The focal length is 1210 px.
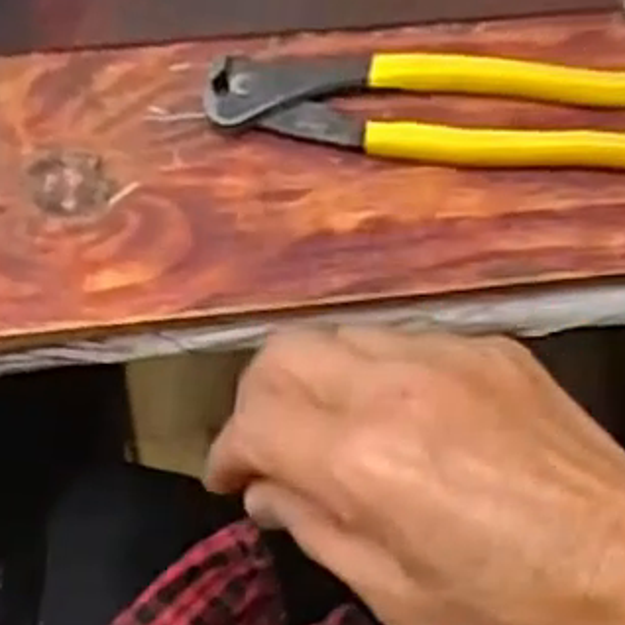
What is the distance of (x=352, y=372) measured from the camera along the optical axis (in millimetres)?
347

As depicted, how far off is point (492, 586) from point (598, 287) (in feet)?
0.540

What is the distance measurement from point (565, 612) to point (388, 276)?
159mm

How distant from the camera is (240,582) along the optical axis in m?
0.612

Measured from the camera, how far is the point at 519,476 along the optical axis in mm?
316

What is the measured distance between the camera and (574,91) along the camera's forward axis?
1.505ft

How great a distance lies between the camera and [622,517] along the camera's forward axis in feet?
1.035

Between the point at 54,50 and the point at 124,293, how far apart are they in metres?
0.105

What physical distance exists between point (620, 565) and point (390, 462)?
6.4 cm

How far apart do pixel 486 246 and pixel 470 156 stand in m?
0.035

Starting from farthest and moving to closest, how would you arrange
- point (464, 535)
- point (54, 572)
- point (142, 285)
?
1. point (54, 572)
2. point (142, 285)
3. point (464, 535)

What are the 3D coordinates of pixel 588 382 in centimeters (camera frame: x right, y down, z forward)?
(29.6, 7.5, 130.2)

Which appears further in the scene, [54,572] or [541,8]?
[54,572]

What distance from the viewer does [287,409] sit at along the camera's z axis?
0.350 metres

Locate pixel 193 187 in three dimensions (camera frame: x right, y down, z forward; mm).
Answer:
(-44, -47, 453)

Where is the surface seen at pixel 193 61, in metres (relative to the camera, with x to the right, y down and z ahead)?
(-0.047, -0.098, 0.477)

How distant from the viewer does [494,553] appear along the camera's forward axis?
31.4cm

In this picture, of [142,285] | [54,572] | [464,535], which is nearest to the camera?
[464,535]

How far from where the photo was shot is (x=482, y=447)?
0.320 m

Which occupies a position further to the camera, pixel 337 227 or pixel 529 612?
pixel 337 227

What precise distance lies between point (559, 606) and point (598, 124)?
0.208 meters

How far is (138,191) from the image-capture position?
455 millimetres
